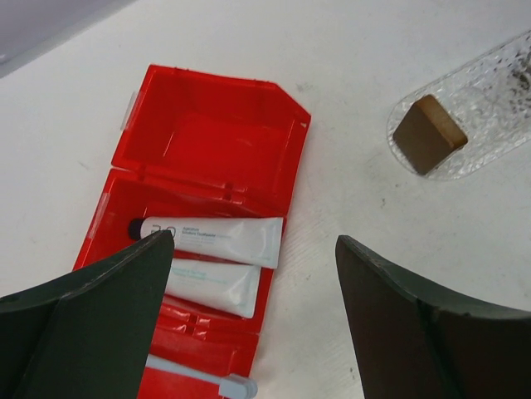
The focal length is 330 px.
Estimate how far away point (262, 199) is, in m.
0.32
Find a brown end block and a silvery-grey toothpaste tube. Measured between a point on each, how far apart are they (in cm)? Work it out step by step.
Brown end block: pixel (426, 135), depth ≈ 31.9 cm
Silvery-grey toothpaste tube: pixel (226, 287), depth ≈ 31.3 cm
Gap in the image plane ≈ 24.6 cm
Depth gap = 31.9 - 31.3 = 0.6 cm
Total distance = √(gap in the image plane² + depth gap²) = √(24.6² + 0.6²) = 24.6 cm
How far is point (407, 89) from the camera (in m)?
0.40
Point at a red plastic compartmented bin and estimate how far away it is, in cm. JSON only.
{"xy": [211, 145], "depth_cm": 40.0}
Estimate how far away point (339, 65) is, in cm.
41.7
